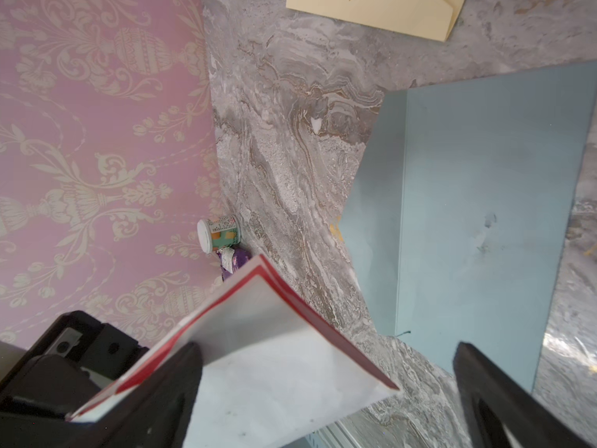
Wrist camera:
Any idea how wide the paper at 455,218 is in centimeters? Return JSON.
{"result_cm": 16.8}

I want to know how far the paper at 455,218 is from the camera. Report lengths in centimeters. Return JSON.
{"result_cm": 20.3}

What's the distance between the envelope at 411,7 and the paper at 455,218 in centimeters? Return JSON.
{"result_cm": 15.3}

